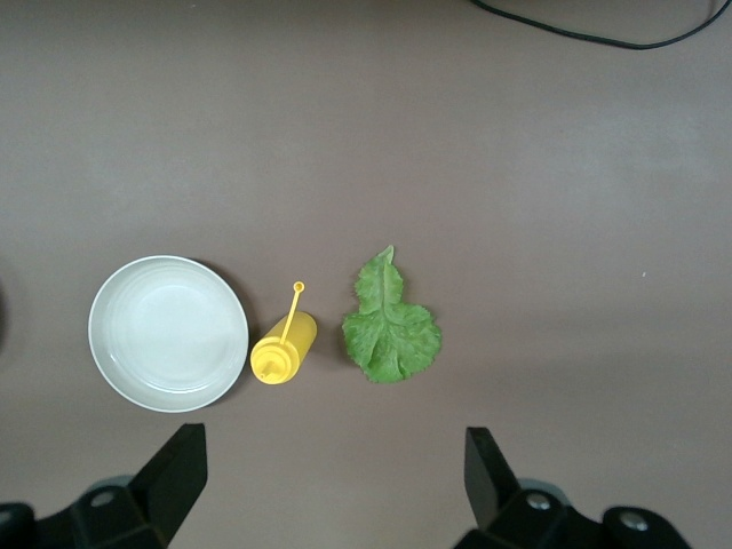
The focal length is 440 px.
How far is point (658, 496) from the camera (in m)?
0.58
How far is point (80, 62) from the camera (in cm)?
52.9
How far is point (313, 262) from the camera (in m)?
0.56
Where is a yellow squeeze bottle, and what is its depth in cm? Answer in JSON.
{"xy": [278, 355], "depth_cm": 41.2}
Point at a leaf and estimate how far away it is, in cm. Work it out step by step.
Location: (392, 336)
Endpoints: (358, 278), (412, 373)
Size in pixels = √((412 - 358)² + (373 - 278)²) = 109 px
Physical size ≈ 13.9 cm
Distance from the camera = focal length × physical size / size in pixels = 440 × 13.9 / 109 = 56.1 cm
